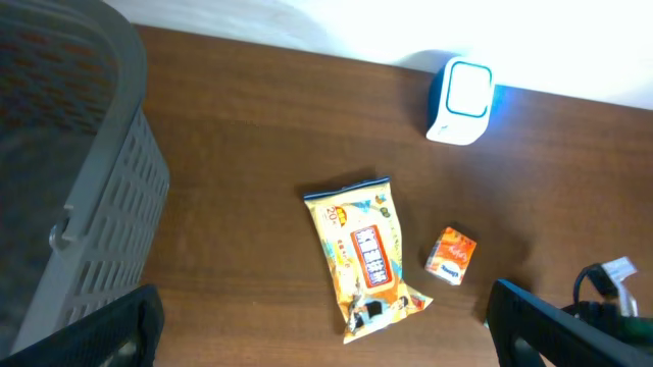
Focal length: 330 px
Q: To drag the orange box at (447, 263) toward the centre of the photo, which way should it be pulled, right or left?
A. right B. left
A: B
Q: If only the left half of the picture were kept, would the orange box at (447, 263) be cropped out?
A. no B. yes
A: B
